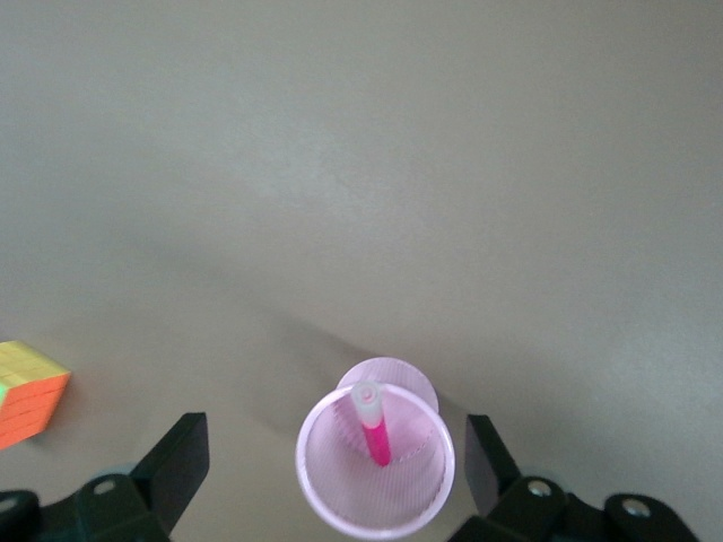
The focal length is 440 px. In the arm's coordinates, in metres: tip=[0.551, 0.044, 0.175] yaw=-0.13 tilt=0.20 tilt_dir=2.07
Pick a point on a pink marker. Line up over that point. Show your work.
Pink marker: at (365, 394)
Spot straight below the gripper: (361, 402)
Gap right in the picture ≈ 0.002 m
Gap up in the picture ≈ 0.003 m
Picture right, in the arm's axes = (cos(yaw), sin(yaw)) = (cos(-0.13), sin(-0.13)) = (0.992, -0.130)
Picture up, in the arm's axes = (-sin(yaw), cos(yaw)) = (0.130, 0.992)
Move = gap right × picture right + gap up × picture up = 0.002 × (0.992, -0.130) + 0.003 × (0.130, 0.992) = (0.002, 0.003) m
New position = tip + move = (0.551, 0.044) + (0.002, 0.003) = (0.553, 0.047) m
Distance to move = √(0.002² + 0.003²) = 0.004 m
Lined up before the move (within 0.02 m)? 0.004 < 0.02, so yes
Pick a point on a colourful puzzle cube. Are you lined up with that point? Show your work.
Colourful puzzle cube: at (34, 381)
Spot straight below the gripper: (361, 402)
Gap right in the picture ≈ -0.268 m
Gap up in the picture ≈ -0.003 m
Picture right, in the arm's axes = (cos(yaw), sin(yaw)) = (cos(-0.13), sin(-0.13)) = (0.992, -0.130)
Picture up, in the arm's axes = (-sin(yaw), cos(yaw)) = (0.130, 0.992)
Move = gap right × picture right + gap up × picture up = -0.268 × (0.992, -0.130) + (-0.003) × (0.130, 0.992) = (-0.266, 0.032) m
New position = tip + move = (0.551, 0.044) + (-0.266, 0.032) = (0.285, 0.076) m
Distance to move = √((-0.266)² + 0.032²) = 0.268 m
Lined up (within 0.02 m)? 0.268 ≥ 0.02, so no
